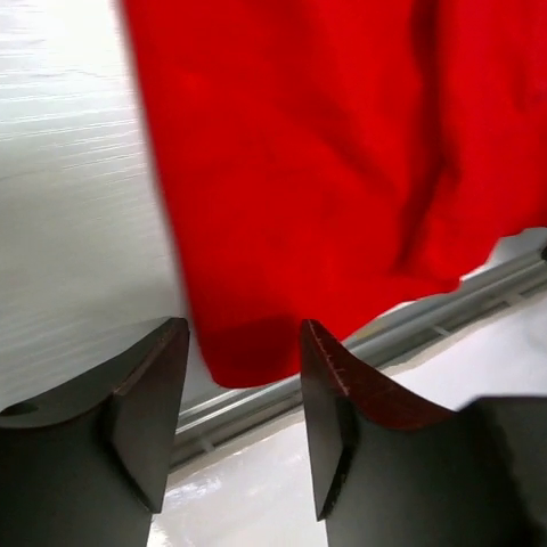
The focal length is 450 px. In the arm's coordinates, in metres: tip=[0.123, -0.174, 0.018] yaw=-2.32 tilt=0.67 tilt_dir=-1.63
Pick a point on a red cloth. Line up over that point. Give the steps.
Red cloth: at (352, 147)
Spot straight below the gripper: (230, 317)
Offset right in the image ≈ 0.047 m
Offset up in the image ≈ 0.053 m
Image right, in the arm's axes = (cos(yaw), sin(yaw)) = (cos(-2.32), sin(-2.32)) = (-0.681, -0.732)
Image up, in the arm's axes = (-sin(yaw), cos(yaw)) = (0.732, -0.681)
Move = offset right * image right + offset up * image up = 0.047 * (-0.681, -0.732) + 0.053 * (0.732, -0.681) = (0.007, -0.070) m
Goal = tip + move = (0.123, -0.174) + (0.007, -0.070) = (0.130, -0.244) m
Distance to move = sqrt(0.007^2 + (-0.070)^2) = 0.070 m
Lined up already (within 0.02 m)? 0.070 >= 0.02, so no
